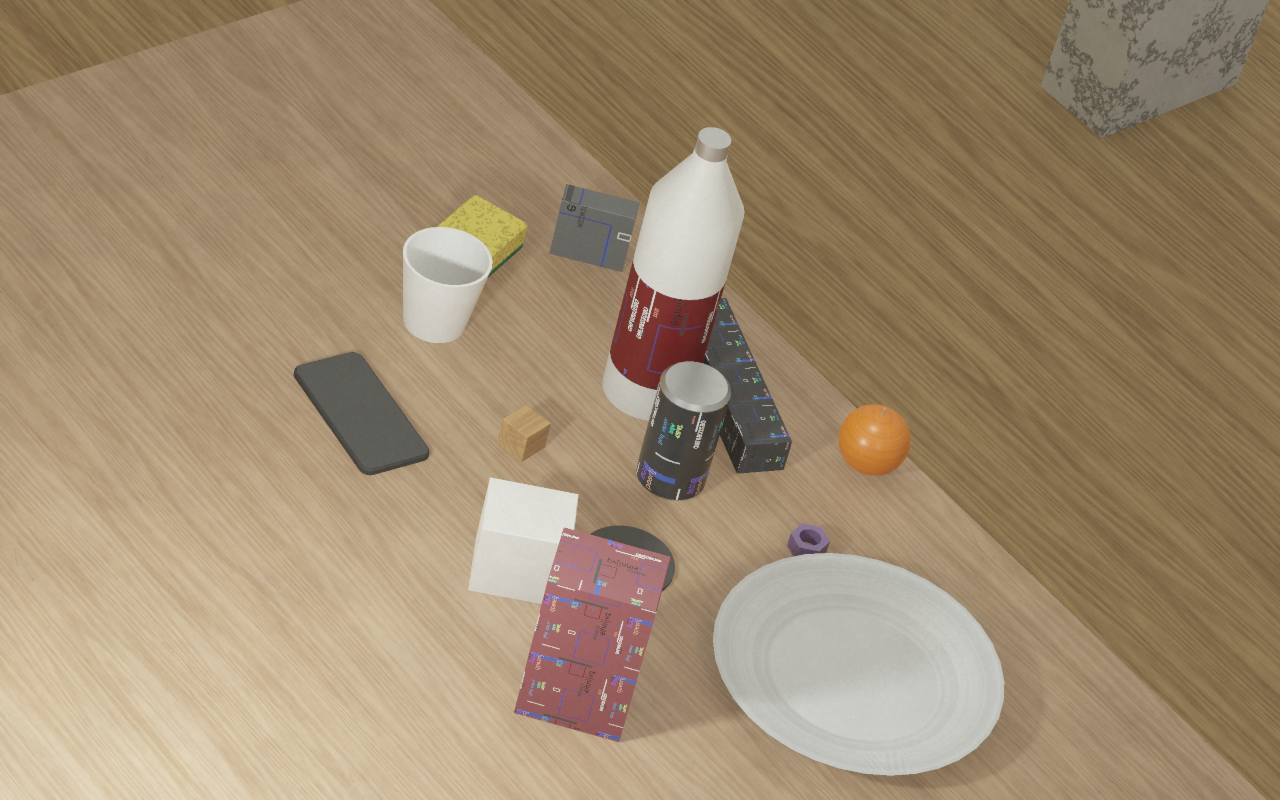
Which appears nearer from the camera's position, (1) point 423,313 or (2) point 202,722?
(2) point 202,722

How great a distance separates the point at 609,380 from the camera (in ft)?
11.34

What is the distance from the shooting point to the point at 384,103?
146.61 inches

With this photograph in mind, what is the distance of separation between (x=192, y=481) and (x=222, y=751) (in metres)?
0.32

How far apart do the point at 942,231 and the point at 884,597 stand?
76.22 inches

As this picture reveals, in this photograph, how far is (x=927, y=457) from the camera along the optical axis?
15.910 ft

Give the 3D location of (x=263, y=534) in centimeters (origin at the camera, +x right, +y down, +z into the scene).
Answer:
(-33.4, 11.9, 324.8)

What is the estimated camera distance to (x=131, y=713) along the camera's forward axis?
10.060ft

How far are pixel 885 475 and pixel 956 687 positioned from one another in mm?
276

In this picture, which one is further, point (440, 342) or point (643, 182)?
point (643, 182)

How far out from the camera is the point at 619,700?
10.220ft

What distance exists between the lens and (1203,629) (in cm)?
471.2

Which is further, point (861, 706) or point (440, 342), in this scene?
point (440, 342)

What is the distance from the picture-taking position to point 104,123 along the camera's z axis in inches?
142.34

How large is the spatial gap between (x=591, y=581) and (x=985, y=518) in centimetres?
180.5

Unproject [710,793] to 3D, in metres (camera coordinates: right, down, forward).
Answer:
(0.060, 0.336, 3.127)

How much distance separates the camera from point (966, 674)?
327.4 cm

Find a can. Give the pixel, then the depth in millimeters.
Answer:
(683, 430), 3316 millimeters
